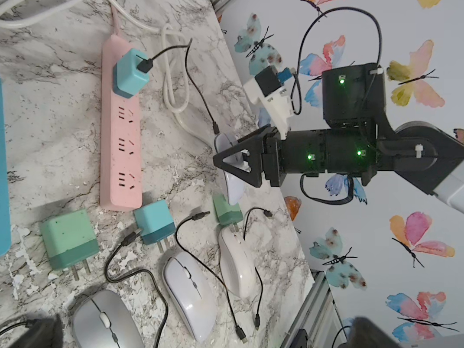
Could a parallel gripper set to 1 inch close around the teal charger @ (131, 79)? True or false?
false
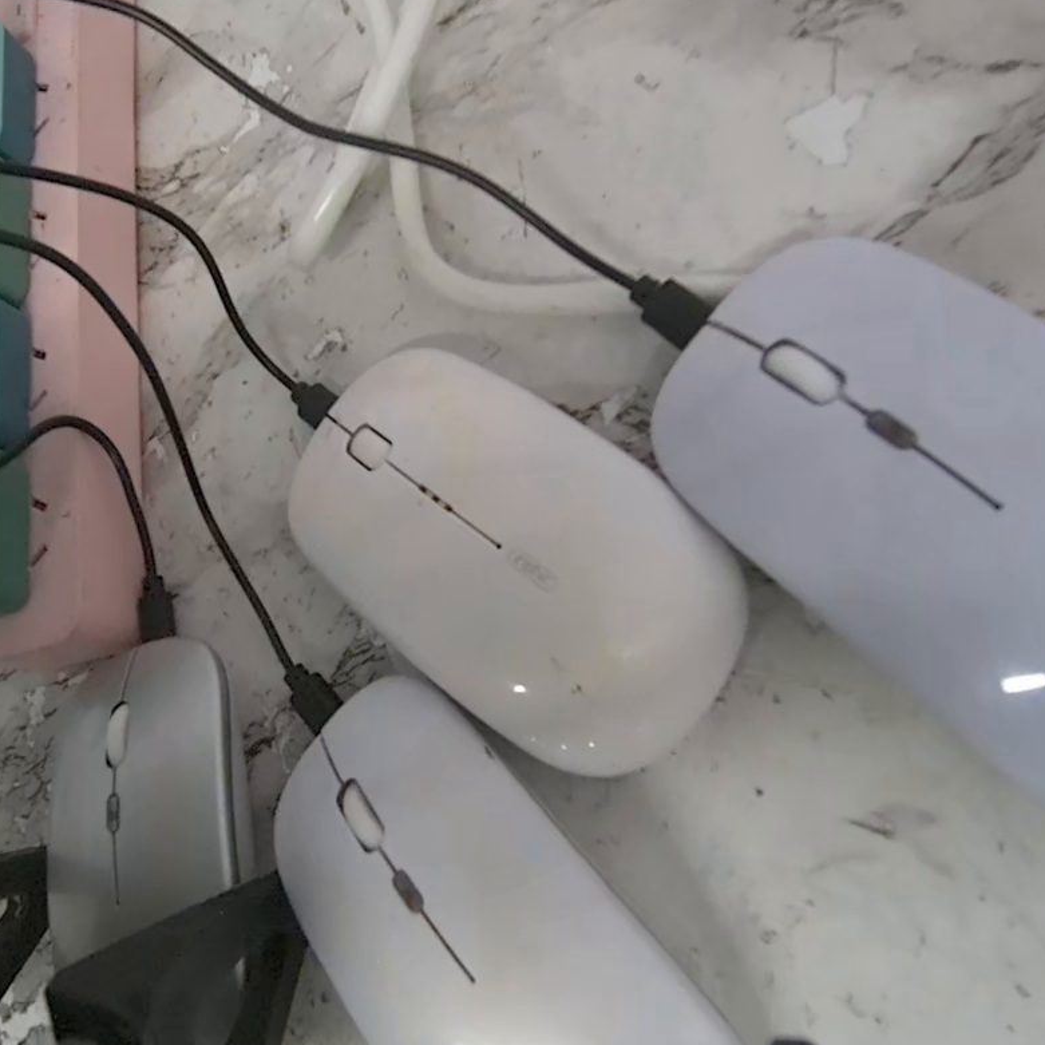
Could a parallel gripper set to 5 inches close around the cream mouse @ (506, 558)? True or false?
true
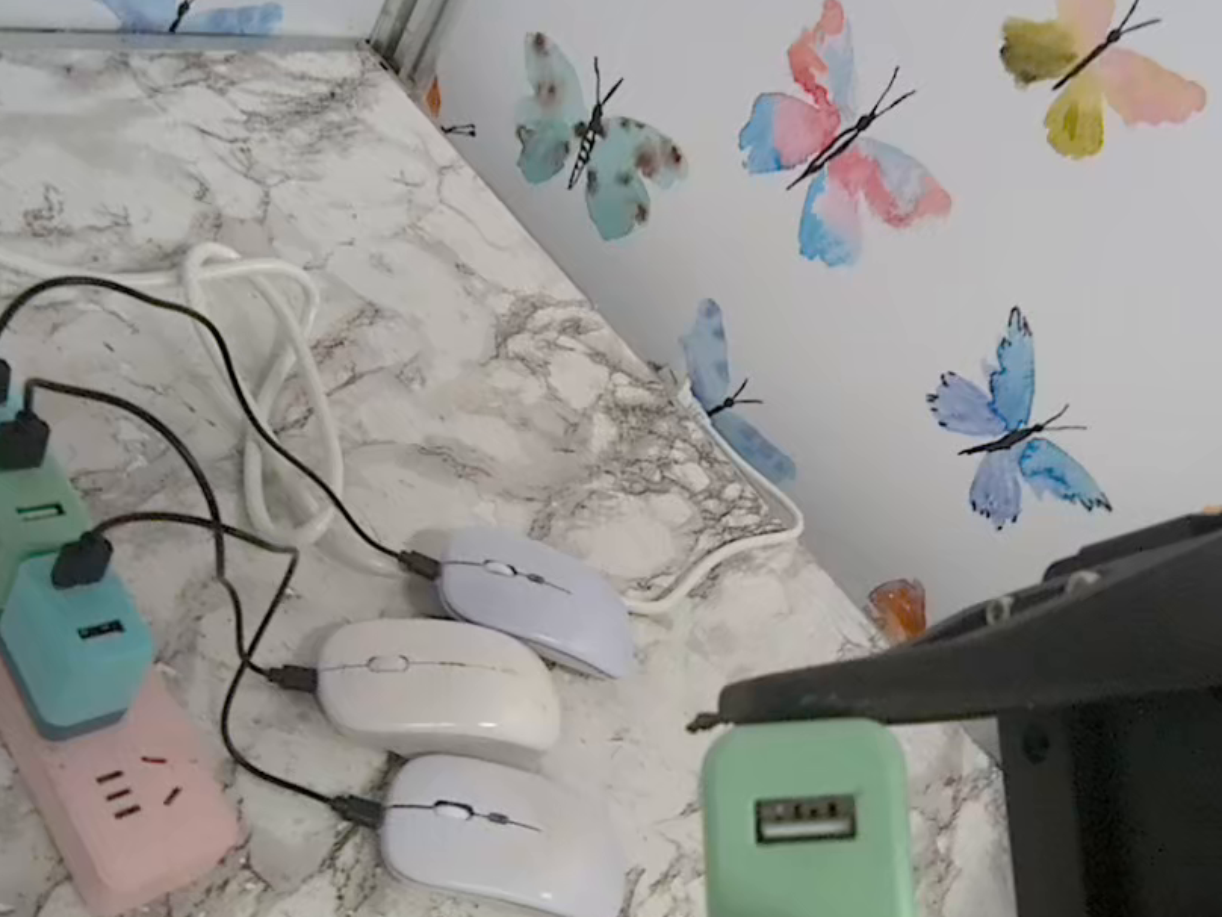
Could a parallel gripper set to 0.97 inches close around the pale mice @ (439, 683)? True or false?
false
